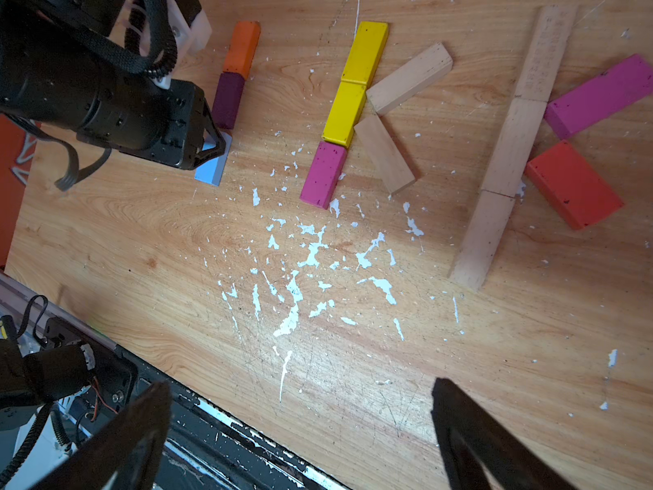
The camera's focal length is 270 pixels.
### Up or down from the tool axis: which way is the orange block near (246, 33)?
up

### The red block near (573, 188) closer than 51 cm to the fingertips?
yes

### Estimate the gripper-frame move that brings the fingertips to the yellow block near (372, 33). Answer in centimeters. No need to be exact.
7 cm right, 14 cm up, 28 cm forward

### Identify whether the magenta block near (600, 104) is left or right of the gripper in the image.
right

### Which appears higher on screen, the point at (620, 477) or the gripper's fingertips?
the gripper's fingertips

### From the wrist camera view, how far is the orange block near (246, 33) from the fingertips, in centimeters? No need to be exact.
around 38 cm

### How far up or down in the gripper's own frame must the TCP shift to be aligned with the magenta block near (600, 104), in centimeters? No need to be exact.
8 cm up

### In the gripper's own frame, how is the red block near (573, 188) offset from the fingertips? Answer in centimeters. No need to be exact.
20 cm right, 3 cm up, 14 cm forward

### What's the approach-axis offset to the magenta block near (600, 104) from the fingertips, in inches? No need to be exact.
around 7 in

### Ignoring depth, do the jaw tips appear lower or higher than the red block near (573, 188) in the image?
lower

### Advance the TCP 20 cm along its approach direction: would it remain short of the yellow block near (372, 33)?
yes

